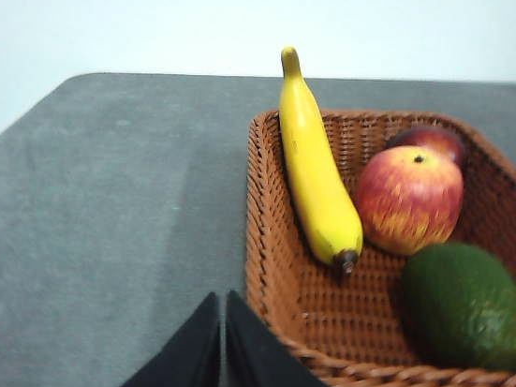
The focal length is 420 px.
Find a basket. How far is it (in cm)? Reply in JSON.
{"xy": [265, 259], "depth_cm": 22.6}
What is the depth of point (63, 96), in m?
0.63
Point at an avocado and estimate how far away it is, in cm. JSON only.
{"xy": [460, 305], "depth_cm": 21.1}
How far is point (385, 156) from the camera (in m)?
0.30
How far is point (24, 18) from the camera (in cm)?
70.8
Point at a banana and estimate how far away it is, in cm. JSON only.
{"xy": [318, 173], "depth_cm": 32.0}
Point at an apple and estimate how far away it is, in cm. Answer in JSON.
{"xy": [410, 200], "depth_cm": 27.7}
